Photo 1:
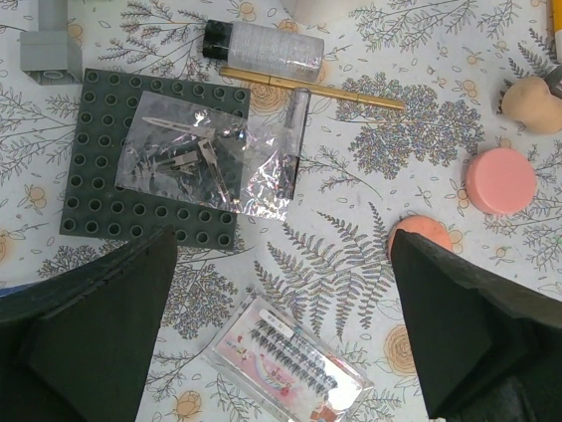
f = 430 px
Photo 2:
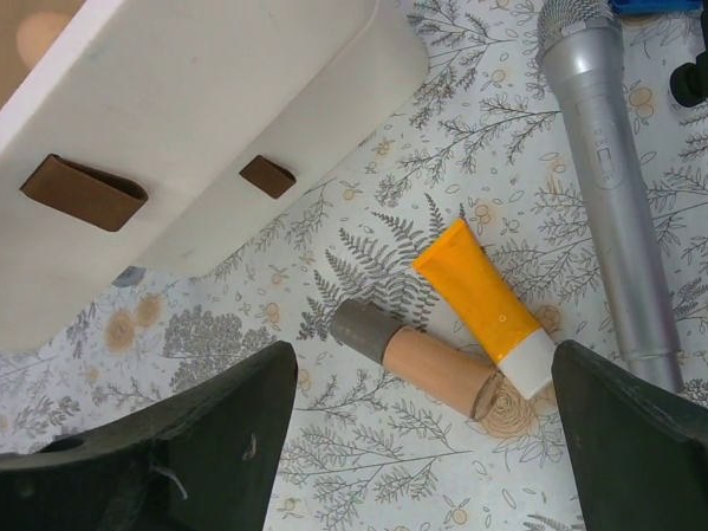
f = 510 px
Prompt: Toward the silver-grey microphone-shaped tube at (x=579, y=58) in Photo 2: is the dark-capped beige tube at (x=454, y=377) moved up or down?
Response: Up.

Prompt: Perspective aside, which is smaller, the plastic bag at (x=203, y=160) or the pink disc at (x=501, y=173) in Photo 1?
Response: The pink disc.

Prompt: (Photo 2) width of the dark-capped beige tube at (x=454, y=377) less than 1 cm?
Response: No.

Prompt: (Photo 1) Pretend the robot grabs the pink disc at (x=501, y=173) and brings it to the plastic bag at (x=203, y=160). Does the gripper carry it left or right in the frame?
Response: Left.

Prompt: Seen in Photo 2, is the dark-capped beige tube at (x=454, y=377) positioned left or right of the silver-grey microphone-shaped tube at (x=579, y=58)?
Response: Left.

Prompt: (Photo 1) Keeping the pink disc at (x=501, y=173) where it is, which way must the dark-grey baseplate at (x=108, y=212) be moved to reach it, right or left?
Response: Right.

